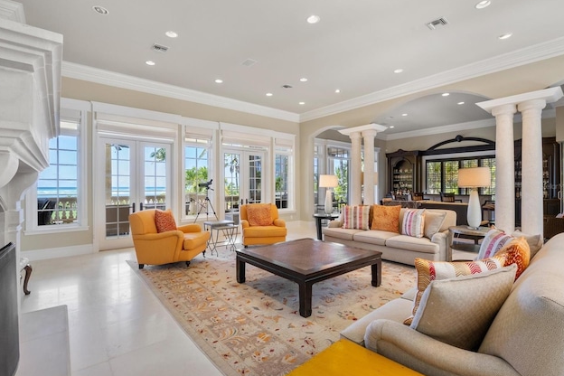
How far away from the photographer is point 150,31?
370 cm

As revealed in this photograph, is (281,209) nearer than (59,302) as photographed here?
No

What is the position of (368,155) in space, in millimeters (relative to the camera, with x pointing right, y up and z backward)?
(1956, 748, -6521)

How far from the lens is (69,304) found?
2.93 m

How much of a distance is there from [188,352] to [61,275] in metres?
2.85

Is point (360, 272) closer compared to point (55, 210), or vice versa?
point (360, 272)

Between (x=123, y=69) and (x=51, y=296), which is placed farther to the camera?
(x=123, y=69)

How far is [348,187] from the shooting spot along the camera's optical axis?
1081 centimetres

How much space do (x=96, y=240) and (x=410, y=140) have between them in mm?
10278

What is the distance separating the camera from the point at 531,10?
3.30 metres

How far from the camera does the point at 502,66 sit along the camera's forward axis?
4525mm

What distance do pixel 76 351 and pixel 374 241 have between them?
384 cm

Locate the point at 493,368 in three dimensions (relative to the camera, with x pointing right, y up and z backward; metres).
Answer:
(0.74, -0.63, -1.01)

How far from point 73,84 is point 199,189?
2853mm

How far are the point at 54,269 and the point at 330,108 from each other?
246 inches

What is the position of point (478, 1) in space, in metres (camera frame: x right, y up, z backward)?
(2.15, 2.04, -3.13)

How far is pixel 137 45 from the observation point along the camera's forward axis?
4.09m

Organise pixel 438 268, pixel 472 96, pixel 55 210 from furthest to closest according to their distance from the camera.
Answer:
pixel 472 96 > pixel 55 210 > pixel 438 268

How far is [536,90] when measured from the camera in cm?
422

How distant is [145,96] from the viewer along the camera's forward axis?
18.3ft

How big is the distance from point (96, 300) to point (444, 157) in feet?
34.1

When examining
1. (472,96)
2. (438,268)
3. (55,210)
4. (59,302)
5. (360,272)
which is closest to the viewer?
(438,268)

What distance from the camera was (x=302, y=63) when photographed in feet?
15.4
